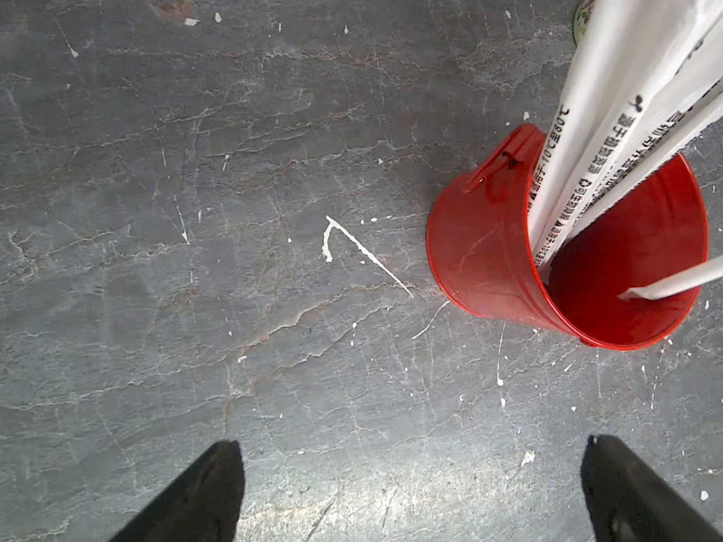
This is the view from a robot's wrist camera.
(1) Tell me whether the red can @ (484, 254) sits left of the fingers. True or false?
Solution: False
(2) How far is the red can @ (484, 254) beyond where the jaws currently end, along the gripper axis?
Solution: 10.8 centimeters
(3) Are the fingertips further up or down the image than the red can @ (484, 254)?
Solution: Down
